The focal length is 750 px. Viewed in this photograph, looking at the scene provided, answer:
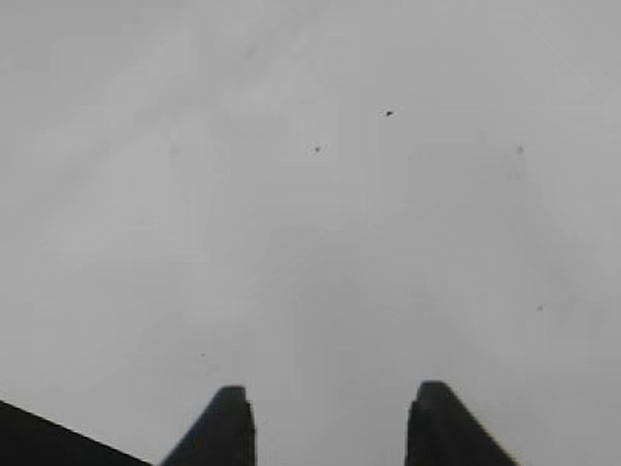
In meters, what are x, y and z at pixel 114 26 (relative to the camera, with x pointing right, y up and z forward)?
(-0.082, 0.086, 0.322)

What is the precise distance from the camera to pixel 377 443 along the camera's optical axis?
0.330 meters

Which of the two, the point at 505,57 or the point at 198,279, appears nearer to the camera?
the point at 505,57

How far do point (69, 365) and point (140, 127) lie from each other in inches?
4.44

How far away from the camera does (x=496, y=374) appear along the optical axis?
319 mm

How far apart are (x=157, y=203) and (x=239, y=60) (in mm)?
71

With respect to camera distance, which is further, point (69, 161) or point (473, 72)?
point (69, 161)

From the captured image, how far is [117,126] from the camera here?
327mm

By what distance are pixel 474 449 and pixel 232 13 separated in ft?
0.842

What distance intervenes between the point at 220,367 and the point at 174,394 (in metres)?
0.025

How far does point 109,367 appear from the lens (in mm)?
342

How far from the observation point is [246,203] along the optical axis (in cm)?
32.4

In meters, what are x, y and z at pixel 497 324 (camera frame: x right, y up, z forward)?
(0.079, -0.039, 0.317)

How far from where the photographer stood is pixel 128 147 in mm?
328

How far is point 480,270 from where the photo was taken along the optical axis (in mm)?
315

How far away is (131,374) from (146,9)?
15.9cm

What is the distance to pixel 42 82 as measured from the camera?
329 millimetres

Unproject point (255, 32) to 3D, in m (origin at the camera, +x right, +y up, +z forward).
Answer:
(-0.023, 0.083, 0.315)

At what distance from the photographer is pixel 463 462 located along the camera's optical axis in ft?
0.295

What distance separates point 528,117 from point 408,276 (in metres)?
0.082
